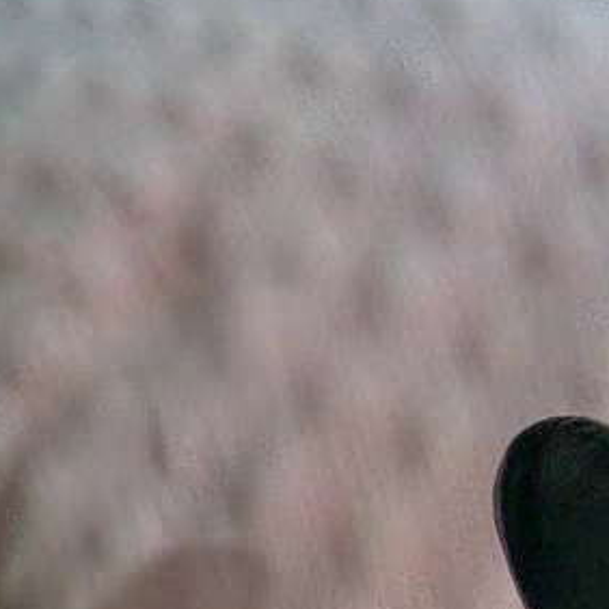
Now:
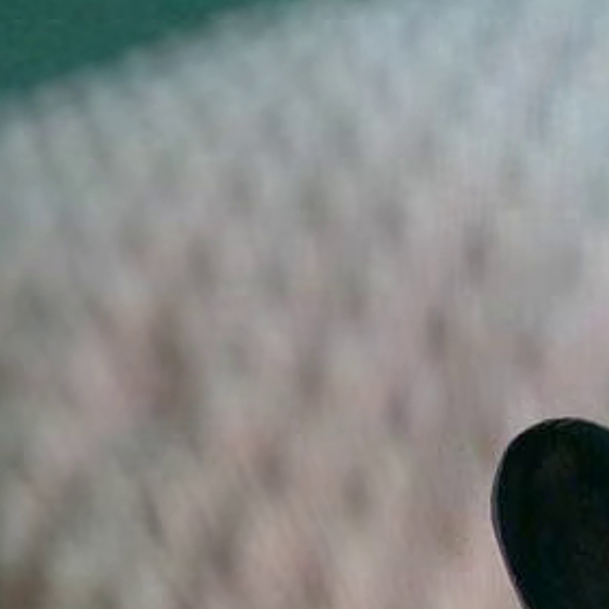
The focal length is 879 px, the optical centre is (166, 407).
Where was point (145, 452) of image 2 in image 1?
[157, 365]
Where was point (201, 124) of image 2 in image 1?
out of view
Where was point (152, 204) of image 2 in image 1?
[196, 72]
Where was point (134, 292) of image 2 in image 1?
[164, 175]
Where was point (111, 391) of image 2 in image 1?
[124, 290]
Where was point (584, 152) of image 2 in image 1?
out of view
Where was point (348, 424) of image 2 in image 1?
[408, 352]
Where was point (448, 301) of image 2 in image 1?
[550, 211]
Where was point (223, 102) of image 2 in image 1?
out of view
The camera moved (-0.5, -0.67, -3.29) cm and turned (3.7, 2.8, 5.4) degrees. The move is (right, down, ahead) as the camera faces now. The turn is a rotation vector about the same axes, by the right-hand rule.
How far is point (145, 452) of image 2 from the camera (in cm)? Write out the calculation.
In image 1: (157, 365)
Lens distortion: small
With the camera's turn undone = (157, 365) rotated by (-3.7, -2.8, -5.4) degrees = (113, 425)
Disparity in x = 113 - 145 = -32 px
Pixels from centre = 113 - 166 = -53 px
Depth = (focal length * move right - pixels from centre * move ahead) / disparity = (879 * (-0.5) - (-53) * (-3.29)) / (-32) = (-439.5 - 174.37) / (-32) = -613.87 / (-32) = 19.2 cm
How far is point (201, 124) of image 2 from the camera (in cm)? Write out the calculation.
In image 1: out of view, so can't triangulate
Depth by eye ≈ 22.2 cm
